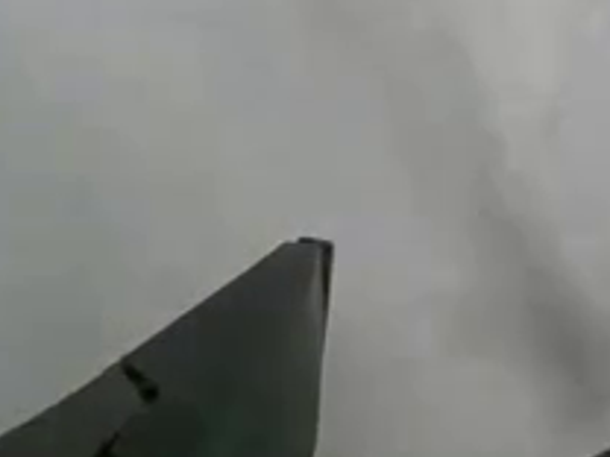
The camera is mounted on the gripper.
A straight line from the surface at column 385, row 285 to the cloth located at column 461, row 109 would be 3.4 cm long.
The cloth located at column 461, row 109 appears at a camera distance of 16.6 cm.
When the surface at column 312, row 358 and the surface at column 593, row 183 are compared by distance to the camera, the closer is the surface at column 312, row 358.
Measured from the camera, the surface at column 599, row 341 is 15.2 cm away.
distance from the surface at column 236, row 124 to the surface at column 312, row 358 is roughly 7.8 cm
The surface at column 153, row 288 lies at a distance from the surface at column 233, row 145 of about 2.7 cm.
